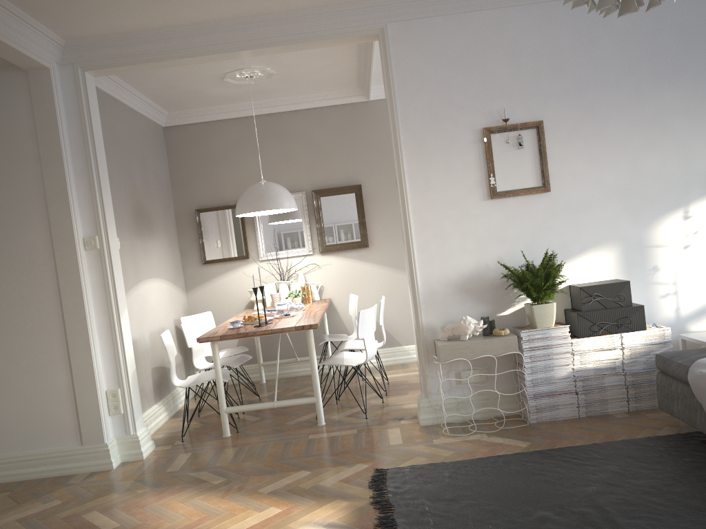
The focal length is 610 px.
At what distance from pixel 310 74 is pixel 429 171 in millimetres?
1905

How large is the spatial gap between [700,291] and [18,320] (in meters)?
4.48

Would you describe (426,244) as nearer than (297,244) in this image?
Yes

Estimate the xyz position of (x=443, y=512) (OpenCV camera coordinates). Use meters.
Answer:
(0.41, 1.08, 2.77)

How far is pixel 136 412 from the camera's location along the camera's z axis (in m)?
4.18

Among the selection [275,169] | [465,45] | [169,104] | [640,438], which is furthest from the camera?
[275,169]

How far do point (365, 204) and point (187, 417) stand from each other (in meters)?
2.70

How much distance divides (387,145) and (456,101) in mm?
2162

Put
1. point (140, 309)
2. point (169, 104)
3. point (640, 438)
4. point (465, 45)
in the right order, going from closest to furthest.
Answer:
point (640, 438)
point (465, 45)
point (140, 309)
point (169, 104)

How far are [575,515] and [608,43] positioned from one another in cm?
298

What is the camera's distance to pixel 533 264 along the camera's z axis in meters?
3.93

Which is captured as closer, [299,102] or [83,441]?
[83,441]

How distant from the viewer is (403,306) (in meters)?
6.22

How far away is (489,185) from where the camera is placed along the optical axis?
404 cm

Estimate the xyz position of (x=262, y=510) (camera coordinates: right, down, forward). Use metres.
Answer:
(-0.45, 1.18, 3.04)

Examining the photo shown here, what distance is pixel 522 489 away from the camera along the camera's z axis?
2904 mm

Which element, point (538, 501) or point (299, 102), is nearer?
point (538, 501)

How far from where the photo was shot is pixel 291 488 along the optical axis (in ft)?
10.8

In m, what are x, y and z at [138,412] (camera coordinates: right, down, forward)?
(-1.48, 0.96, 4.22)

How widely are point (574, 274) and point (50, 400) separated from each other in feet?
11.6

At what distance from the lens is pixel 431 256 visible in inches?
160

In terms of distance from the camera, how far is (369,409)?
4648 mm

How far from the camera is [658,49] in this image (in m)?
3.99
